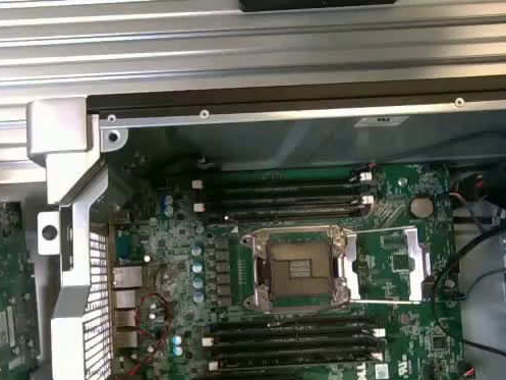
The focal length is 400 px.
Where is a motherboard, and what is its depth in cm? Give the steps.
Location: (283, 285)
Edge pixels: (117, 330), (433, 322)
Span in pixels = sqrt((433 - 117)^2 + (330 - 322)^2) = 316 px
Real span: about 28.1 cm
Depth = focal length * real span / span in pixels = 400 * 28.1 / 316 = 35.6 cm
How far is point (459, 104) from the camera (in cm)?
21.4
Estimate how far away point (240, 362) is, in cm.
35.2
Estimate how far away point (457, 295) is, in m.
0.354
